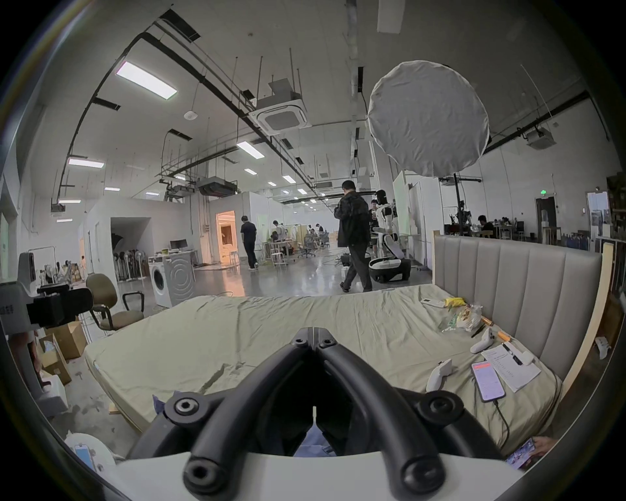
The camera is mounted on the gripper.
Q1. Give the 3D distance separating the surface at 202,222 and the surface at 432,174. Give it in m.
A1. approximately 8.33m

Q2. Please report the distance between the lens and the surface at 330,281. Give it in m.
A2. approximately 3.56m

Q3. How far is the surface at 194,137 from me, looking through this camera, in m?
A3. approximately 5.23m

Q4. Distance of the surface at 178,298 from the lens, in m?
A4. approximately 2.33m

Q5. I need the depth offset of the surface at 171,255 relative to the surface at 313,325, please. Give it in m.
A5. approximately 1.43m

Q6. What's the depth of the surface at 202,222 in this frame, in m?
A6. approximately 7.13m

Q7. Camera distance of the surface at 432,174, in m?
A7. approximately 1.11m

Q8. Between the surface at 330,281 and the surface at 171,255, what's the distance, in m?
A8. approximately 2.84m

